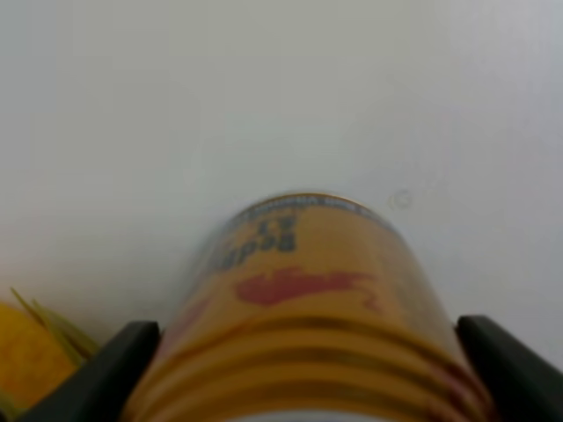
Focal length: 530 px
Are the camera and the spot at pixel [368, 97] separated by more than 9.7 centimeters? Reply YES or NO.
YES

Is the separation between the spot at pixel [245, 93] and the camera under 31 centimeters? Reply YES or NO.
YES

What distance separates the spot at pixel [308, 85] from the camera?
15.5 centimeters

